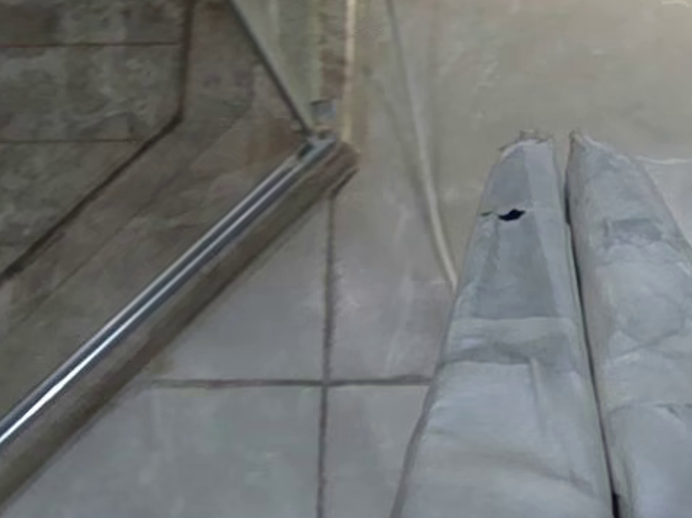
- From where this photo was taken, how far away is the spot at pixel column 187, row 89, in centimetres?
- About 75.7 centimetres
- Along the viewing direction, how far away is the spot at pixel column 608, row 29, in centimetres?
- About 73.7 centimetres
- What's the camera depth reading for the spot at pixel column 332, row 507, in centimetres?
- About 69.0 centimetres
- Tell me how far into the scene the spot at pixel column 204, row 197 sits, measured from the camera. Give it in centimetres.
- About 72.4 centimetres
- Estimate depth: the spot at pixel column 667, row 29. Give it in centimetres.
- About 72.9 centimetres
